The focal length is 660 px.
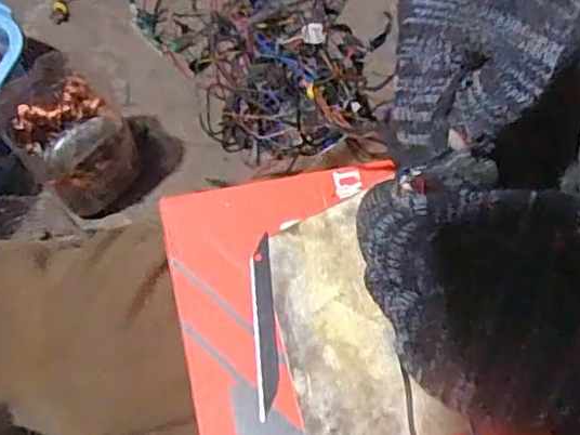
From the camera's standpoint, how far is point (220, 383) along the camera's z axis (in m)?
0.284

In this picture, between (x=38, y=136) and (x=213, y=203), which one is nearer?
(x=213, y=203)

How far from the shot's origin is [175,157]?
0.790 meters

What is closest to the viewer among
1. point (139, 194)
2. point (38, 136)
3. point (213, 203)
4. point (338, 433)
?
point (338, 433)

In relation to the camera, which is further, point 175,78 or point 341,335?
point 175,78

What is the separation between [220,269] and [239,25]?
0.522 meters

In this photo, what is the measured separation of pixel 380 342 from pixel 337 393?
0.030 m

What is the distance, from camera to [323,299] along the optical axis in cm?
30.0

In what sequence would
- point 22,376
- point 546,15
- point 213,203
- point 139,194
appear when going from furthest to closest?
point 139,194, point 22,376, point 213,203, point 546,15

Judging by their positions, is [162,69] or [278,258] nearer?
[278,258]

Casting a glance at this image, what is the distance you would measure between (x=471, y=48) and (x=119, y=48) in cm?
67.2

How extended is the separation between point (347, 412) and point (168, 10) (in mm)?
685

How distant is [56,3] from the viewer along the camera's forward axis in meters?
0.834

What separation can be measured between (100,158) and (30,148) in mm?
71

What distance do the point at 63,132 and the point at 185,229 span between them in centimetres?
40.9

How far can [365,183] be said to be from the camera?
0.323 meters

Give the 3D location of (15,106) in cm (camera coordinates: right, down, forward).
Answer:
(-26.8, -10.8, 63.7)

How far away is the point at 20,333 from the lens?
370 millimetres

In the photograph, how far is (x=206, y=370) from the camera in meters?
0.284

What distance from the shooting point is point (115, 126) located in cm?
66.9

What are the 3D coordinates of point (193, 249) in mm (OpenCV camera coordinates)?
(-45, 15, 301)

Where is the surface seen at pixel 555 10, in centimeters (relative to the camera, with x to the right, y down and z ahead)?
(9.7, -7.6, 24.1)

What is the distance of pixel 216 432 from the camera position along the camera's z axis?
0.277m
